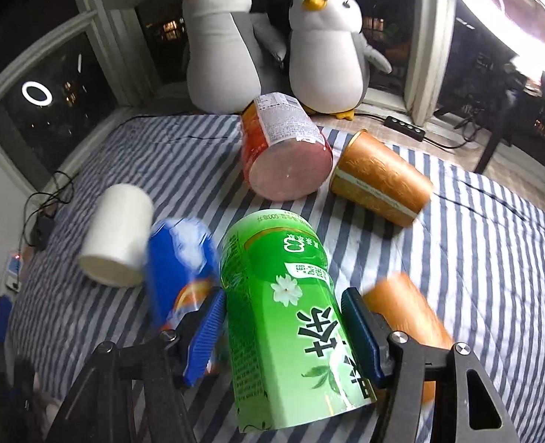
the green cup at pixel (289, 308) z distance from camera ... 9.0 centimeters
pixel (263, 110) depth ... 20.7 centimeters
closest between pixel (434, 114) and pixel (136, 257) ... pixel (136, 257)
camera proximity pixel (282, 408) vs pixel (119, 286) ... pixel (282, 408)
